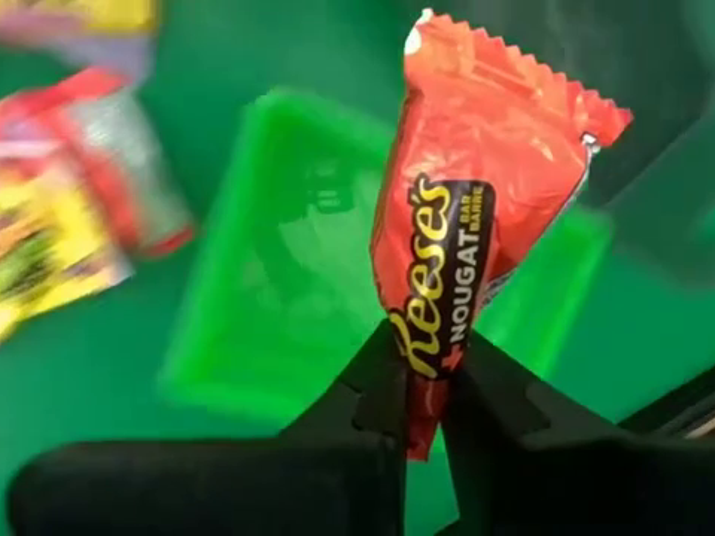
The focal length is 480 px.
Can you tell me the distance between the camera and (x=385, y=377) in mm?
77

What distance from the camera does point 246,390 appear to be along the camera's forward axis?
7.35 inches

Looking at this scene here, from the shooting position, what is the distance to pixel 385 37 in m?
0.211

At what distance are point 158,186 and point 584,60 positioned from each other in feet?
0.692

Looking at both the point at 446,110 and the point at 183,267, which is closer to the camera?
the point at 446,110

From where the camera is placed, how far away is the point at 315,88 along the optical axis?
8.26 inches

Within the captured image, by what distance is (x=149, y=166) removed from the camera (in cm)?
20.0

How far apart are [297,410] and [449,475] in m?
0.134

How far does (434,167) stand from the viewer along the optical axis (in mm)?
72

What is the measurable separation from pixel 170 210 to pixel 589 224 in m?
0.177

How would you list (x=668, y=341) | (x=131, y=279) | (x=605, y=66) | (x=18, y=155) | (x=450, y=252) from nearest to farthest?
1. (x=450, y=252)
2. (x=18, y=155)
3. (x=131, y=279)
4. (x=605, y=66)
5. (x=668, y=341)

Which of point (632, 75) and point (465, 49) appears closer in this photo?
point (465, 49)

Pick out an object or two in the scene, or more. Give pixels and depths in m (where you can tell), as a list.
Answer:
- green basket [331,268]
- orange-red candy [486,179]: 0.072 m

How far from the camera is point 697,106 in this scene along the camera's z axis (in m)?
0.257

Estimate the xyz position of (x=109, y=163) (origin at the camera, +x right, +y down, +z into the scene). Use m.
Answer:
(-0.096, -0.041, 0.189)

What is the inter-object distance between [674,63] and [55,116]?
0.961ft

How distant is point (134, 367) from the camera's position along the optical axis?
223mm

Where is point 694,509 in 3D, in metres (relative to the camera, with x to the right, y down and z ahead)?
(0.025, 0.018, 0.035)
